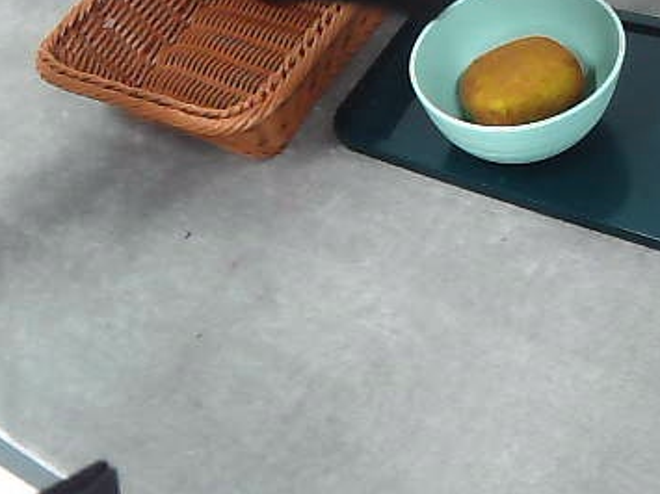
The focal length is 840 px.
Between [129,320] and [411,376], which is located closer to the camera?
[411,376]

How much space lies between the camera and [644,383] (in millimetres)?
389

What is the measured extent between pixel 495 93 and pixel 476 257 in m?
0.092

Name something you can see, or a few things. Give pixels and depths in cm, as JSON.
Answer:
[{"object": "yellow-brown fruit", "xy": [523, 80], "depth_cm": 46.3}]

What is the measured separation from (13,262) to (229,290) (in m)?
0.154

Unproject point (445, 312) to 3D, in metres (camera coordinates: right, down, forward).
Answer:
(0.062, 0.035, 0.445)

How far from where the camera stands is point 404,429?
1.348ft

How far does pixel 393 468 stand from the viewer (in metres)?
0.401

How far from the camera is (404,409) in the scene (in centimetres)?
41.7

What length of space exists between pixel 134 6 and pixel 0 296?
0.222 m

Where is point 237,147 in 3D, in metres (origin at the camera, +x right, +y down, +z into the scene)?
(-0.057, -0.062, 0.537)

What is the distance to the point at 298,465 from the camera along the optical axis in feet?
1.367

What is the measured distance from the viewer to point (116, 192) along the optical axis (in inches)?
22.53

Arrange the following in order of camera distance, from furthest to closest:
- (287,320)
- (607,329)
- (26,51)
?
(26,51) > (287,320) > (607,329)

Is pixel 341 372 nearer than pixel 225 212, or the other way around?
pixel 341 372

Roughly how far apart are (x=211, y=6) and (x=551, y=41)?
0.917 feet

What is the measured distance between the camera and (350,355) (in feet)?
1.461

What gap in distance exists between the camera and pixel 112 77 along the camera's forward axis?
0.610 meters
